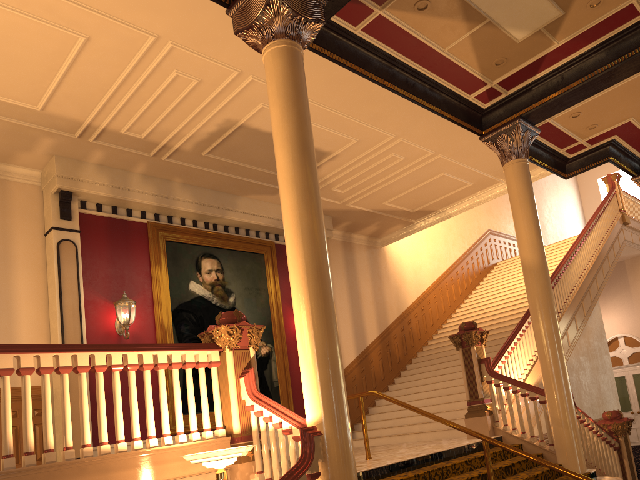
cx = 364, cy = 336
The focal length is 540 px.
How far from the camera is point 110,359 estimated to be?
14.6 ft

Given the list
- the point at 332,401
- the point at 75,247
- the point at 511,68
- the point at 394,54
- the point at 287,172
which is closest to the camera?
the point at 332,401

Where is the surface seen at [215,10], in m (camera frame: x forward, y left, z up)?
(5.47, 1.52, 3.28)

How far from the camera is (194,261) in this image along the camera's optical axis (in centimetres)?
926

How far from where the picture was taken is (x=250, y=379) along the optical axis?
5.11 m

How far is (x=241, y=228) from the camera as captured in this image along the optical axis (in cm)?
1017

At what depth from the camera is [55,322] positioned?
24.6ft

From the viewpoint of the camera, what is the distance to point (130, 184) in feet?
27.2

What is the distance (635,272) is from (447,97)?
12063 millimetres

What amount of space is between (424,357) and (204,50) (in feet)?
28.3

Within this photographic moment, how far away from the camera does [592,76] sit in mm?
6939

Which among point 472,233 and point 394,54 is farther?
point 472,233

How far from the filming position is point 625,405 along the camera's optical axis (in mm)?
17077

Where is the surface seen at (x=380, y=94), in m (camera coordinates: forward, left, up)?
(7.30, -0.19, 3.26)

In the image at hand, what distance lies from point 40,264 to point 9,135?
1734 millimetres

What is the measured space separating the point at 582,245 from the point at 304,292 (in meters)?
10.0

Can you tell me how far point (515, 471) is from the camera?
22.8ft

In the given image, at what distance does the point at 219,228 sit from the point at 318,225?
5873mm

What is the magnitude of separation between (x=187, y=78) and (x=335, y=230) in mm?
6012

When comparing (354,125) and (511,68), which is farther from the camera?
(354,125)

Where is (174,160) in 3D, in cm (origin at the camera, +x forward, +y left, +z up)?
(820, 288, 265)

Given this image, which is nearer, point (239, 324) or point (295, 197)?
point (295, 197)

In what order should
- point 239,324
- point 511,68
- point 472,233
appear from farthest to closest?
1. point 472,233
2. point 511,68
3. point 239,324
